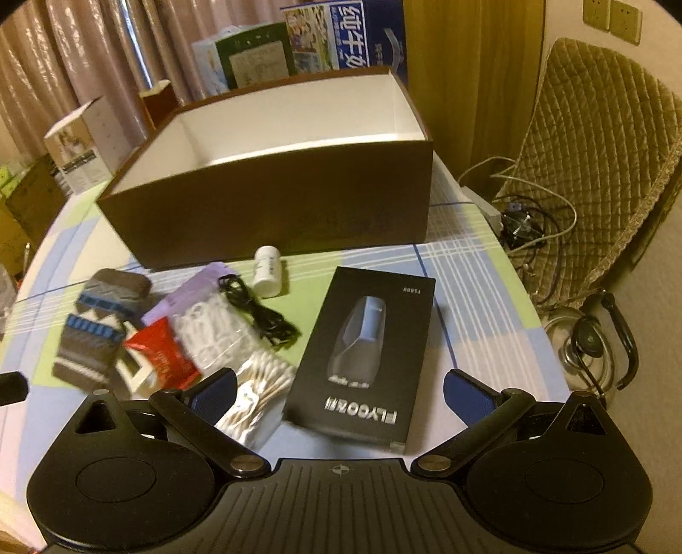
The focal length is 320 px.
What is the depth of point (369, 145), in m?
0.226
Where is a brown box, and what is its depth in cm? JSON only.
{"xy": [297, 164], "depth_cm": 24.0}
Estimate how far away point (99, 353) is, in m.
0.230
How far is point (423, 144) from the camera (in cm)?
22.2
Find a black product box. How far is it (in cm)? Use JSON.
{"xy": [356, 382], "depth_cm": 19.2}
